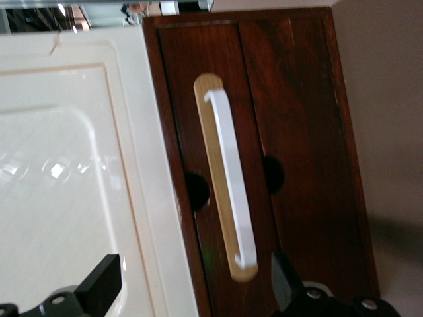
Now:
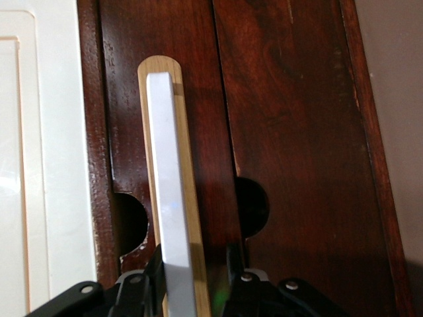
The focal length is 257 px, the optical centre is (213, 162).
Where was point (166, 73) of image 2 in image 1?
[222, 91]
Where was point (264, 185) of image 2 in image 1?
[280, 159]
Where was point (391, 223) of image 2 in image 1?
[357, 177]
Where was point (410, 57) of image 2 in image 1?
[369, 73]
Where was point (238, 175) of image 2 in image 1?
[265, 154]
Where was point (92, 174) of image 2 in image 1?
[169, 160]
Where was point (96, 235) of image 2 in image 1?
[178, 198]
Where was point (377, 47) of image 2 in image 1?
[349, 62]
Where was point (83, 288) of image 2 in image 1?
on the gripper
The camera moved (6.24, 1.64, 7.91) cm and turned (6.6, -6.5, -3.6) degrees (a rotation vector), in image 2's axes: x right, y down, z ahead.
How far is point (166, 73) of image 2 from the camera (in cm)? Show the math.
In image 1: (222, 91)
Lens distortion: small
With the camera's turn undone = (222, 91) rotated by (-6.6, 6.5, 3.6) degrees = (254, 123)
Disparity in x = 254 − 166 = 88 px
Pixels from centre = 254 − 213 = 41 px
Depth = (focal length × move right − pixels from centre × move ahead) / disparity = (257 × 6.24 − 41 × 7.91) / 88 = (1603.68 − 324.31) / 88 = 1279.37 / 88 = 14.5 cm
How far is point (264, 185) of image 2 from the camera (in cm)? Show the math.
In image 1: (280, 159)
Lens distortion: small
With the camera's turn undone = (280, 159) rotated by (-6.6, 6.5, 3.6) degrees = (312, 195)
Disparity in x = 312 − 264 = 48 px
Pixels from centre = 312 − 213 = 99 px
Depth = (focal length × move right − pixels from centre × move ahead) / disparity = (257 × 6.24 − 99 × 7.91) / 48 = (1603.68 − 783.09) / 48 = 820.59 / 48 = 17.1 cm
